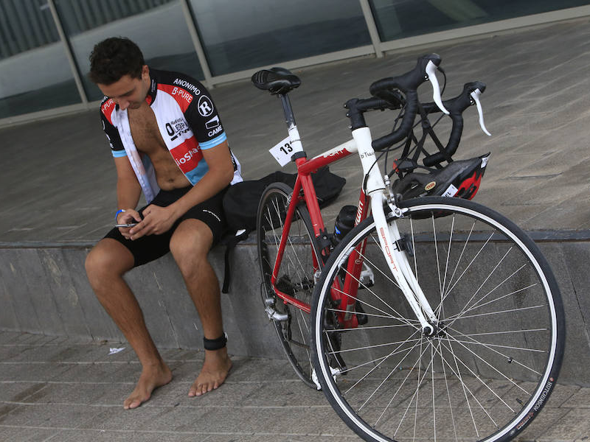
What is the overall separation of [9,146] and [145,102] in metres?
8.00

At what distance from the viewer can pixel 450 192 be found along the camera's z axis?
2.75m

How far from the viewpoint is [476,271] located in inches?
126

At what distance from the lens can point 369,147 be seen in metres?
2.80

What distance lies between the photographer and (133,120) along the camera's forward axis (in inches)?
167

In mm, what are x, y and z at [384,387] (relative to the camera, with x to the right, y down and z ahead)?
(374, 696, 3548)

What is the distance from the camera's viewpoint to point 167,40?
1143cm

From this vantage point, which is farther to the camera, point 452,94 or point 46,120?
point 46,120

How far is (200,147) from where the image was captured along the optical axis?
4120 mm

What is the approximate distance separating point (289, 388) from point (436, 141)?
1.56 metres

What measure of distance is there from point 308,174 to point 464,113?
2.62m

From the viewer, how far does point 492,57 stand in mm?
7077

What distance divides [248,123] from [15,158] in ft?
12.9

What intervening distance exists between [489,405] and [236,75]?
820 cm

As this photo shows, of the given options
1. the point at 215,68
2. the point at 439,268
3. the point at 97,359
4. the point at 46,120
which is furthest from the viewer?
the point at 46,120

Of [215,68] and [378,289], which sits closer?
[378,289]

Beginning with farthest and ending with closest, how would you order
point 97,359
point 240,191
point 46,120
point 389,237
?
point 46,120 → point 97,359 → point 240,191 → point 389,237

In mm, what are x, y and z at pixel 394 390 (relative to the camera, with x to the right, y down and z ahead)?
(410, 697, 3487)

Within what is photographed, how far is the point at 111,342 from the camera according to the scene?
544cm

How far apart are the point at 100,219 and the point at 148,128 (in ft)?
5.27

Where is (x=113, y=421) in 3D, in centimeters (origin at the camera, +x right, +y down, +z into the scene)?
(-87, 96, 409)

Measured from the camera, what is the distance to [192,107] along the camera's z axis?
4.05m

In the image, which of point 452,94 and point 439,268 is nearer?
point 439,268
